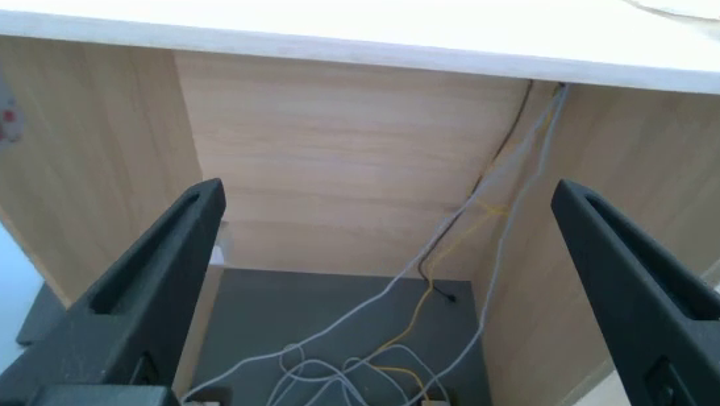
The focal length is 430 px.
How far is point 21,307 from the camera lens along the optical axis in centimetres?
105.4

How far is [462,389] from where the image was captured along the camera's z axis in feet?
3.621

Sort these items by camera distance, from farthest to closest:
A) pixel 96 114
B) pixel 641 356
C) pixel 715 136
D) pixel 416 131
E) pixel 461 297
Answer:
pixel 461 297, pixel 416 131, pixel 96 114, pixel 715 136, pixel 641 356

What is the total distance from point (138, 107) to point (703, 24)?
0.704 m

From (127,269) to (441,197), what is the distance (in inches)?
39.38

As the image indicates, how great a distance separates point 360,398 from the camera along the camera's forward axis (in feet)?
3.500

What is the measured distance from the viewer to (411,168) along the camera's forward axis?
3.283ft

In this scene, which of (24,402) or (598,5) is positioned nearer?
(24,402)

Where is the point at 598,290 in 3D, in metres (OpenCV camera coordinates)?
(0.060, 0.022, 0.110)

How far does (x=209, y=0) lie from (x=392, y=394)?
1.007m

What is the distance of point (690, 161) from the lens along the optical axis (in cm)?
54.6

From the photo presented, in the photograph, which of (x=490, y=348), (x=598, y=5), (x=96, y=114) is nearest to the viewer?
(x=598, y=5)

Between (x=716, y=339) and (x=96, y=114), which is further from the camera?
(x=96, y=114)

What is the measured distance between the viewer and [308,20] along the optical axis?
29.1 cm

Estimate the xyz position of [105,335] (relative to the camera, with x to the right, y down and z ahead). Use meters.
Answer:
(-0.045, 0.023, 0.076)

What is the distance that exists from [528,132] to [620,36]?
2.037 feet

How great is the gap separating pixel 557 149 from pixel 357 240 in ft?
1.795

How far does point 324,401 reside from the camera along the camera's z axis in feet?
3.478

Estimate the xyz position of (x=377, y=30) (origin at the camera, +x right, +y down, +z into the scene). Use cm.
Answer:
(1.1, -11.2, 28.8)

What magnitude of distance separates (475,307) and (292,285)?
52.5 centimetres

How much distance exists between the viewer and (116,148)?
2.054 ft

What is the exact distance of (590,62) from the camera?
282 millimetres

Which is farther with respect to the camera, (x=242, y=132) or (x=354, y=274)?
(x=354, y=274)
